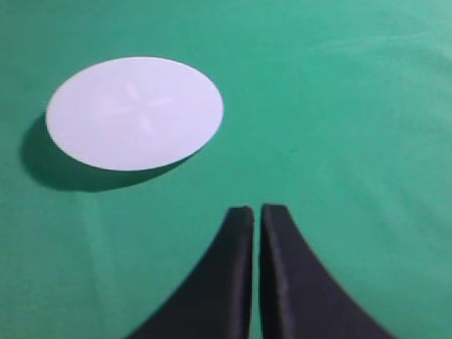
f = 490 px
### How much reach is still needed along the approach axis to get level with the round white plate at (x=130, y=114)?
0.212 metres

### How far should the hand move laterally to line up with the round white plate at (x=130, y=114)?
Left 0.085 metres

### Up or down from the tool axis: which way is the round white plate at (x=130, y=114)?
Down

